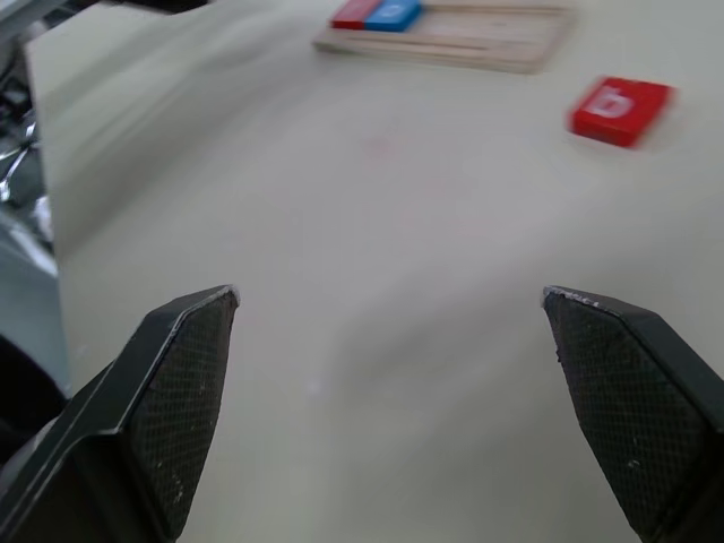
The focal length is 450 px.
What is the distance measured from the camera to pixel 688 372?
0.205ft

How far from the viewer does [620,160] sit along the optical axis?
0.569 ft

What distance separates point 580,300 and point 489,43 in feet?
0.70

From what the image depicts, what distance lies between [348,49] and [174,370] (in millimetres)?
282

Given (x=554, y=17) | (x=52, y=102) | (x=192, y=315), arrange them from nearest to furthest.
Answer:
(x=192, y=315) → (x=554, y=17) → (x=52, y=102)

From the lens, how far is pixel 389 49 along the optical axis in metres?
0.28

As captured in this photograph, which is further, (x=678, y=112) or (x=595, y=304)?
(x=678, y=112)

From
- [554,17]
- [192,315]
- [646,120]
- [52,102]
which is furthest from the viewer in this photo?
[52,102]

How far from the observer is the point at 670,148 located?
0.555 feet

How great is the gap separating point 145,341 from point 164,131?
0.967 ft

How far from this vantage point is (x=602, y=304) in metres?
0.08

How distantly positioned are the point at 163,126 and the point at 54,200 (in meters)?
0.09

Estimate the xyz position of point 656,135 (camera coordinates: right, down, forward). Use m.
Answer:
(0.119, -0.054, 0.174)

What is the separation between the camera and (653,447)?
0.07 metres

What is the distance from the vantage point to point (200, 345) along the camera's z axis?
7.9 centimetres

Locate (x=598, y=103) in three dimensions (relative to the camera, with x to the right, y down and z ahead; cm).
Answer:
(10.2, -7.1, 18.7)

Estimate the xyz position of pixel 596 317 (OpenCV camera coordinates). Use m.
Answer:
(0.043, 0.008, 0.080)

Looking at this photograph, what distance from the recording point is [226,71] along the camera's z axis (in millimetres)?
340

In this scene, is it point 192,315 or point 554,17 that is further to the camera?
point 554,17

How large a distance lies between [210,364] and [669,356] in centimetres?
7.6

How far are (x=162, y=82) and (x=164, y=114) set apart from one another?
0.06m

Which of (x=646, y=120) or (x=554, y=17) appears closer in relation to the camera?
(x=646, y=120)

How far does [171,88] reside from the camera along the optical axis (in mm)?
356
